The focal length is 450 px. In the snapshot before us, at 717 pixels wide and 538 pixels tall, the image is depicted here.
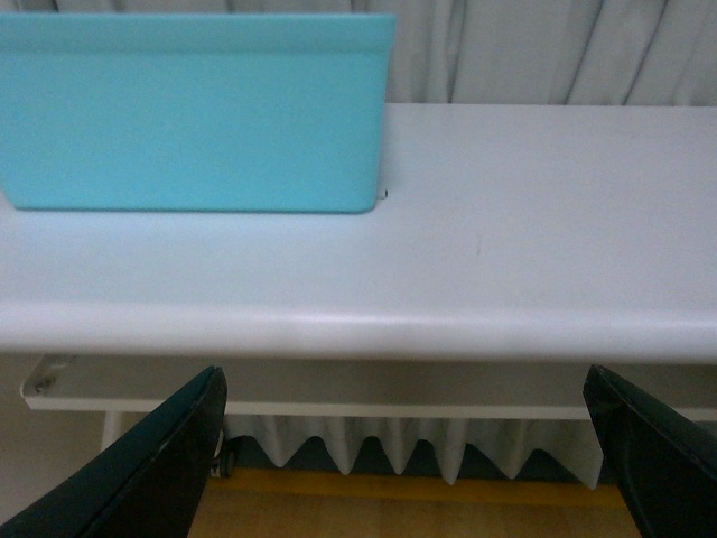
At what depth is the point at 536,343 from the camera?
23.0 cm

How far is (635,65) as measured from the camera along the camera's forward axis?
1.785 ft

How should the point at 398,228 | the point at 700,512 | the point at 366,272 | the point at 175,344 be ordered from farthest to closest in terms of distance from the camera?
the point at 398,228 > the point at 366,272 > the point at 175,344 > the point at 700,512

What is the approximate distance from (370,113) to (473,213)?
0.345ft

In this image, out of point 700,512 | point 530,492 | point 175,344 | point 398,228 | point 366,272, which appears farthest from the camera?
point 530,492

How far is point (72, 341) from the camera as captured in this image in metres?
0.23

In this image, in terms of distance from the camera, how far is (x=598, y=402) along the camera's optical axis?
0.10 meters

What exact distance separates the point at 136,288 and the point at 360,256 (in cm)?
13.0

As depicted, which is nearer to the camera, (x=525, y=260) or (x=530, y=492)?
(x=525, y=260)

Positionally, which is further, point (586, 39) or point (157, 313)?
point (586, 39)

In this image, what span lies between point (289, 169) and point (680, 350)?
0.25 m

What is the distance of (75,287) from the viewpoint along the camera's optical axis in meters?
0.25

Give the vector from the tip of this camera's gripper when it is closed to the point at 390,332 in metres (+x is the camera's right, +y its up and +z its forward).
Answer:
(0.008, -0.008, 0.128)

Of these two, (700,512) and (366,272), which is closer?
(700,512)

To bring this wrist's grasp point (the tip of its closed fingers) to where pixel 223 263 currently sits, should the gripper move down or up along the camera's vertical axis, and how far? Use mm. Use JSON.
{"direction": "up", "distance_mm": 28}

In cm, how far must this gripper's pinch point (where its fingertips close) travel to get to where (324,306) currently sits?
13.9

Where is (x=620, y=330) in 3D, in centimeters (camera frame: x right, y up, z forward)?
(13.6, -2.8, 23.0)

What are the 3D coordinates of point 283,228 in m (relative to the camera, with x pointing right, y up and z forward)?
(-0.050, 0.032, 0.301)

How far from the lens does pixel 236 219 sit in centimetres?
30.9

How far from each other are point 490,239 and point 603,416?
0.706 ft

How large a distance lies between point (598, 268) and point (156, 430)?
27.1 cm

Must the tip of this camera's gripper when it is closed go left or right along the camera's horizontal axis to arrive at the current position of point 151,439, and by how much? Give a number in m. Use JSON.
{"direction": "left", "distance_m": 0.043}

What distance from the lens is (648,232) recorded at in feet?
1.02

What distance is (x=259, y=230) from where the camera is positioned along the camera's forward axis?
29.8 centimetres

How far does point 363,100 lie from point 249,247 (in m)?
0.12

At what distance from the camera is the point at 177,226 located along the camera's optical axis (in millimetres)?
302

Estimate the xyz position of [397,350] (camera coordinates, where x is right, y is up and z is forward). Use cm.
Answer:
(2.0, -3.9, 23.1)
